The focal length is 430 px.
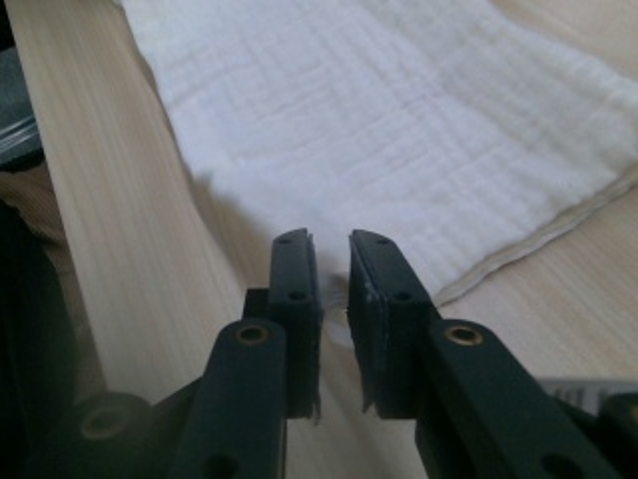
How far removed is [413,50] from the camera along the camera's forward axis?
0.198m

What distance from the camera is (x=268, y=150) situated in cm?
17.6

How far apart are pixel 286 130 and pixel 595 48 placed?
0.434ft

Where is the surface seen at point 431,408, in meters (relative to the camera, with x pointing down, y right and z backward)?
(0.026, 0.017, -0.068)

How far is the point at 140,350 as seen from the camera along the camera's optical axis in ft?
0.464

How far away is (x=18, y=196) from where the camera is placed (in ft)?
0.946

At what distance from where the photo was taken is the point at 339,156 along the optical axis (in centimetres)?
17.1

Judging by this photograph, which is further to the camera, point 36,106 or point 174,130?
point 36,106

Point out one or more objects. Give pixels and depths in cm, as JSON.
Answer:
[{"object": "cloth", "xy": [409, 110], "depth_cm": 17.9}]

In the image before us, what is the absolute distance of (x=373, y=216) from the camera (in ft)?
0.507

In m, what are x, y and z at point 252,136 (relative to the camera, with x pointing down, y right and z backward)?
(-0.043, -0.028, -0.181)

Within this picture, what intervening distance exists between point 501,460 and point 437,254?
0.337 feet

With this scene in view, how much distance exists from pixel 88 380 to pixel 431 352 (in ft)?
0.607

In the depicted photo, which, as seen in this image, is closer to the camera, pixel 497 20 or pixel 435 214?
pixel 435 214

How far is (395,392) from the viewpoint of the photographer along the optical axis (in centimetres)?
7.5

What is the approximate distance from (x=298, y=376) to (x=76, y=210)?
14.6 cm

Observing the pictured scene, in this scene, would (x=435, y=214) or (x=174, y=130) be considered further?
(x=174, y=130)

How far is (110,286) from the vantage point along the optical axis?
0.155 meters
